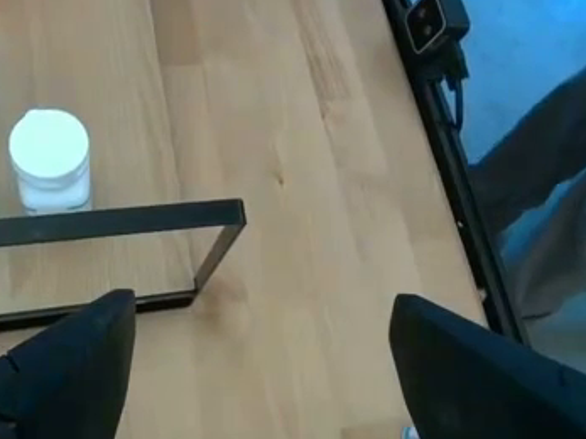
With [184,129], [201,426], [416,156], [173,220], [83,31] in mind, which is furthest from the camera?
[416,156]

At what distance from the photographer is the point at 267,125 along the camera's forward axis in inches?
18.09

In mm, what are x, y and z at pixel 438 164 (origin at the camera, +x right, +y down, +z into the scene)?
(126, -49, 509)

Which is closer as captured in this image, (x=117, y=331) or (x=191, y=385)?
(x=117, y=331)

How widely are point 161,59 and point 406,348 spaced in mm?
405

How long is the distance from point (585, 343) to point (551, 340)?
0.318 ft

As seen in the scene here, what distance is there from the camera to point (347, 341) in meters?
0.41

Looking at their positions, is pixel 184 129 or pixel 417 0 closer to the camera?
pixel 184 129

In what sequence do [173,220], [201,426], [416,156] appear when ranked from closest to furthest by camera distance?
[173,220]
[201,426]
[416,156]

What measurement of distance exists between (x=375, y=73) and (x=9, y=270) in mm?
361

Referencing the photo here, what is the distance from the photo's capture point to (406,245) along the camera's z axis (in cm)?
46.1

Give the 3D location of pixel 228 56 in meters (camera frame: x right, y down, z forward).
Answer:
(-0.057, -0.141, 0.472)

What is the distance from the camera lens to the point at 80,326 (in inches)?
3.22

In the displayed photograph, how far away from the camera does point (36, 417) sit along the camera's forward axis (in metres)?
0.06

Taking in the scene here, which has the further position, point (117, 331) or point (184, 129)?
point (184, 129)

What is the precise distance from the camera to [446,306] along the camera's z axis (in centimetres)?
45.3

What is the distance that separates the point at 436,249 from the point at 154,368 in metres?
0.25

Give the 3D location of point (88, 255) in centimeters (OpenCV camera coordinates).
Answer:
(-12.9, 2.3, 33.1)

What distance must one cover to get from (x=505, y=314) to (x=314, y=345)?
0.17 m

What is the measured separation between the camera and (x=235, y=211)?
0.741 feet

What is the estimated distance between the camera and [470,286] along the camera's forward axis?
1.531 ft

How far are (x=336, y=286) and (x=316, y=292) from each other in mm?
18

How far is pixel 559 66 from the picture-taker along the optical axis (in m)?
1.83
